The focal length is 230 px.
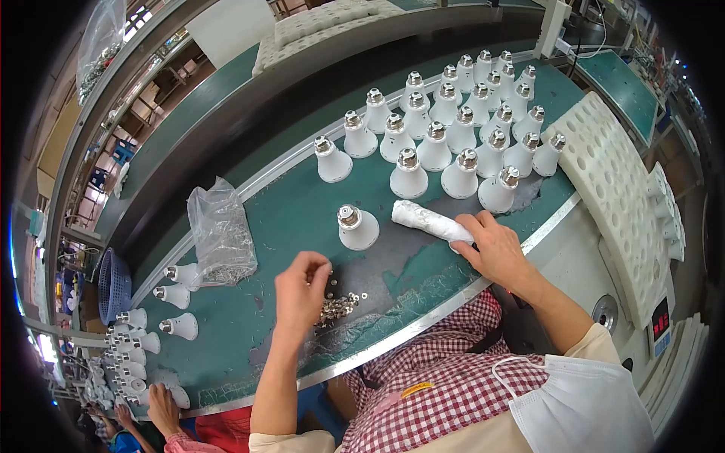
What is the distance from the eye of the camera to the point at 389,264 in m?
0.350

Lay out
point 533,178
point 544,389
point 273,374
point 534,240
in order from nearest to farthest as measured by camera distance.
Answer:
point 544,389 → point 273,374 → point 534,240 → point 533,178

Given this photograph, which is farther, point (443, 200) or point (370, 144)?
point (370, 144)

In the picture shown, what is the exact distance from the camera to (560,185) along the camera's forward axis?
328 mm

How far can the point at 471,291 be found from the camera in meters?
0.317

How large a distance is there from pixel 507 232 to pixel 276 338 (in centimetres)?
32.8

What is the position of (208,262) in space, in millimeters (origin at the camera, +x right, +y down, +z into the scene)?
(-319, 62, 378)

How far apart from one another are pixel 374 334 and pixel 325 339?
79 mm

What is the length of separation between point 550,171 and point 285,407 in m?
0.588

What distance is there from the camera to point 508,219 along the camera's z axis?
1.102ft

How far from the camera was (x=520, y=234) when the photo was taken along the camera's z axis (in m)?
0.324

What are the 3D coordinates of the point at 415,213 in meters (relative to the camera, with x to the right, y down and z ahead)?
(0.068, -0.026, 0.330)

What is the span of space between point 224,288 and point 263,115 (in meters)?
0.456

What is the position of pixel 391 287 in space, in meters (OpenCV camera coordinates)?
(0.034, 0.084, 0.341)

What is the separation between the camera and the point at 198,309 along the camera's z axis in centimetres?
38.7

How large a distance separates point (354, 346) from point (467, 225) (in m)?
0.244

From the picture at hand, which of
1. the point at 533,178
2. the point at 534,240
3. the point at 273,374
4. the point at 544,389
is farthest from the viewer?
the point at 533,178

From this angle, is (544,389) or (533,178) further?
(533,178)

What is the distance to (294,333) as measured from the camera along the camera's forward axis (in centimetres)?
24.6

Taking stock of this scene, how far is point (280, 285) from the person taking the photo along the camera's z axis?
263mm

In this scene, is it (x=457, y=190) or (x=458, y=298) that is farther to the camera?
(x=457, y=190)

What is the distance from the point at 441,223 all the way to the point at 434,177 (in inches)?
3.89

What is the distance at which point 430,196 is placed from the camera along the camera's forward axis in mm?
370
